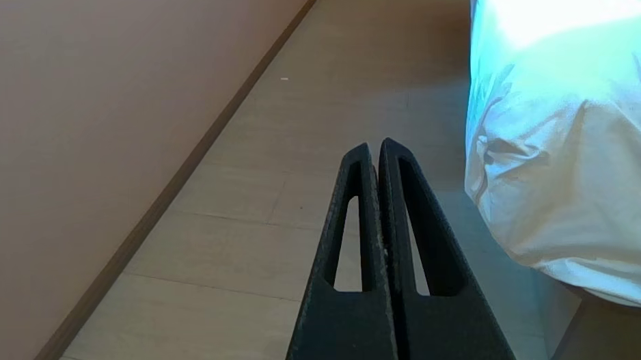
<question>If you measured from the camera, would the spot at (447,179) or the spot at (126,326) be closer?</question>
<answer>The spot at (126,326)</answer>
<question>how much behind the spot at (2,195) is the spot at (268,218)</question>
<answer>~39.9 centimetres</answer>
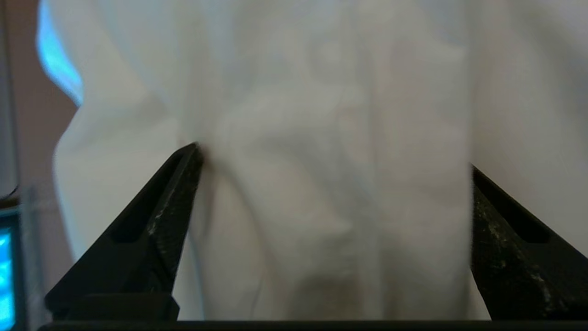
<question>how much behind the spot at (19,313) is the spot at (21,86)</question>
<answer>~34.5 centimetres</answer>
